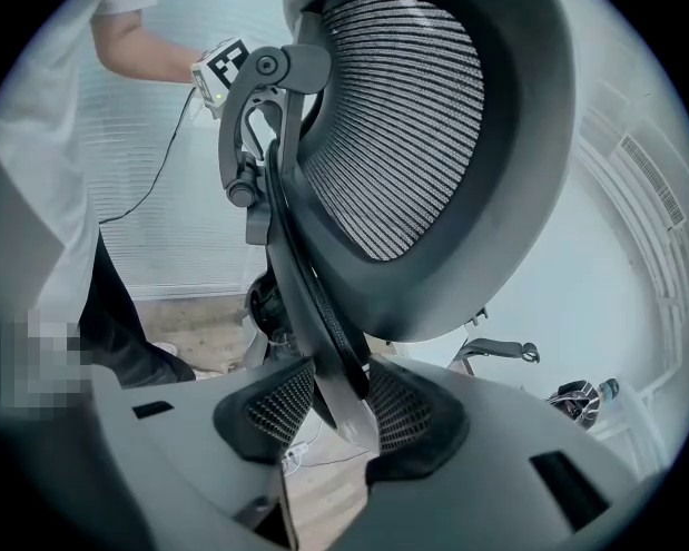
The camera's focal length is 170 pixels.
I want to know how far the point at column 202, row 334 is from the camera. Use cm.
Its depth is about 79.8cm.
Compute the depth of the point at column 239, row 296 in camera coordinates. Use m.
Looks like 1.059m.
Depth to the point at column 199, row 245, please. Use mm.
The camera is 744mm from the point at column 199, row 245.
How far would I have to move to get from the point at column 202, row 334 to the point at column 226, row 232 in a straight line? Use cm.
My estimate is 62.5cm.
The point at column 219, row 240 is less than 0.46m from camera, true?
no
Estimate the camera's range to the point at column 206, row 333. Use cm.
81.6cm from the camera.
